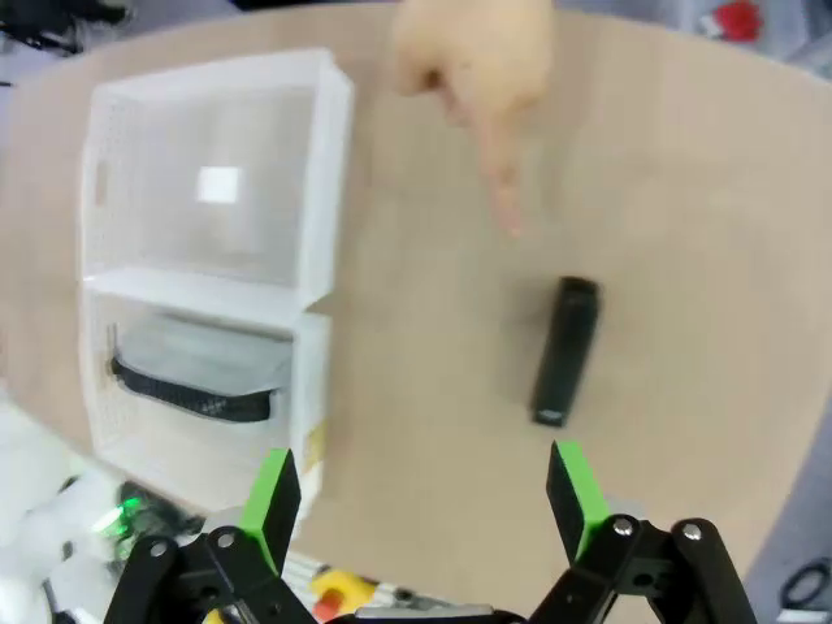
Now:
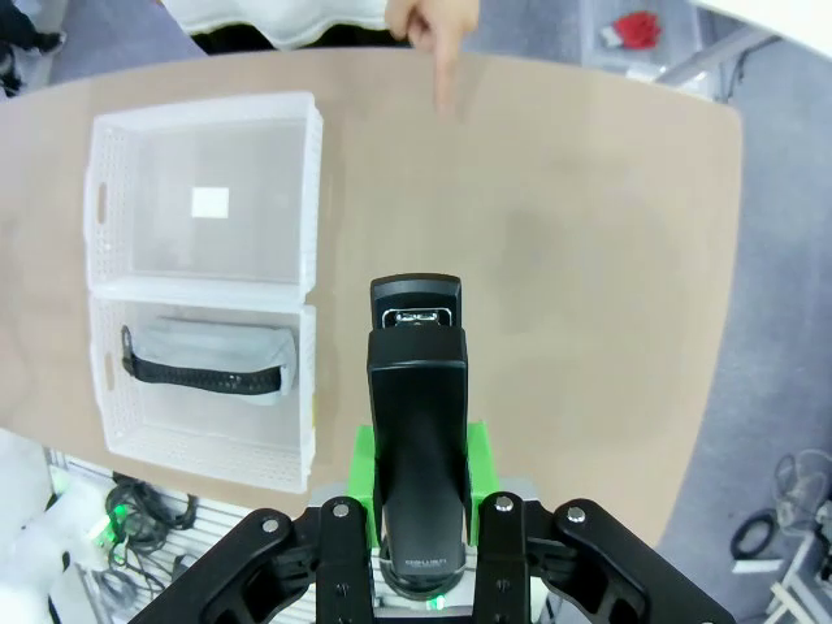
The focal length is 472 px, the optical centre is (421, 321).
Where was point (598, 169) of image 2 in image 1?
[699, 167]
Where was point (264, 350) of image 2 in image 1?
[260, 367]
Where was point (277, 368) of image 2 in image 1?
[267, 393]
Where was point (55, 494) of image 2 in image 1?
[72, 477]
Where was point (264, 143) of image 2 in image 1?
[278, 116]
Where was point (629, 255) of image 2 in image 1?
[732, 284]
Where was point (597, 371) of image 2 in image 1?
[675, 429]
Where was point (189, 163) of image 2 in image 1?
[195, 138]
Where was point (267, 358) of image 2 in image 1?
[261, 378]
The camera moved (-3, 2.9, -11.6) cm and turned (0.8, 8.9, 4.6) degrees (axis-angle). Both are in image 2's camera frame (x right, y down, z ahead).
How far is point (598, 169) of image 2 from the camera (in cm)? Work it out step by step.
Match in image 1: (699, 167)
Lens distortion: too large to triangulate
Estimated depth ~ 47.7 cm
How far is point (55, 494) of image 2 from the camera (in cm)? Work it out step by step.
Match in image 1: (72, 477)
Lens distortion: too large to triangulate
Estimated depth ~ 76.3 cm
